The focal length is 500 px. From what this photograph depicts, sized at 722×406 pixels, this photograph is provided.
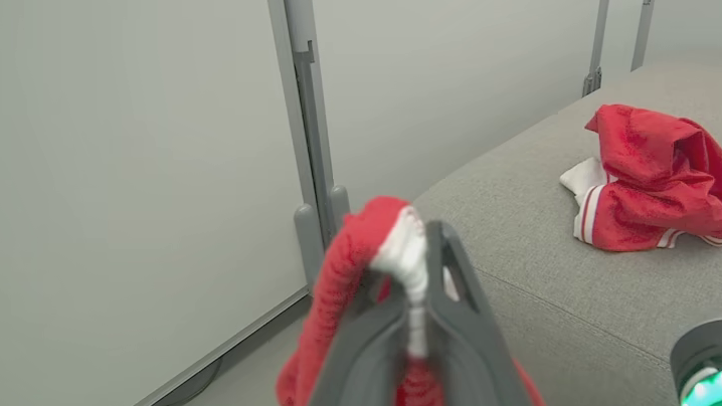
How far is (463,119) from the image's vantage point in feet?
3.67

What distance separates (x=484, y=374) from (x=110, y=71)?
2.074 feet

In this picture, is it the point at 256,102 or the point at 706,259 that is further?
the point at 256,102

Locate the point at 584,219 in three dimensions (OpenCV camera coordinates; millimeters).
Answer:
(230, 17, 479)

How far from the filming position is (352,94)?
34.12 inches

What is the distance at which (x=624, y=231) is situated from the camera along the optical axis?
46.8 centimetres

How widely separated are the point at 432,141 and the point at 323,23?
388 mm

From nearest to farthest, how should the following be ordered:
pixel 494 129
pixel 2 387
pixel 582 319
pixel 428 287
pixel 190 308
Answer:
pixel 428 287, pixel 582 319, pixel 2 387, pixel 190 308, pixel 494 129

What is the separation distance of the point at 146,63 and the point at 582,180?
535mm

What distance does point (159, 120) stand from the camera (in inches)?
25.63

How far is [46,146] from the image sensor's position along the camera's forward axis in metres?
0.57

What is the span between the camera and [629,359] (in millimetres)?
399

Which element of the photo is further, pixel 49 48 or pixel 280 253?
pixel 280 253

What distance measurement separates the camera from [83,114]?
58.9 centimetres

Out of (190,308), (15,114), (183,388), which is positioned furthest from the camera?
(183,388)

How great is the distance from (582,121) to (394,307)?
783mm

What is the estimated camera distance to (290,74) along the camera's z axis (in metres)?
0.77

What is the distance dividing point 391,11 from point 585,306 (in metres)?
0.62

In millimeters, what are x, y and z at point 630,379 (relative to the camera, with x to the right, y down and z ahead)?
(233, 154, 395)

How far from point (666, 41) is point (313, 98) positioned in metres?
1.06

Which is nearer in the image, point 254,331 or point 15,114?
point 15,114

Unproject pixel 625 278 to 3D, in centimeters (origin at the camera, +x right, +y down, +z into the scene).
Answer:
(25.4, 7.3, 44.1)

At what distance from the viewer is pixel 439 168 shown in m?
1.12
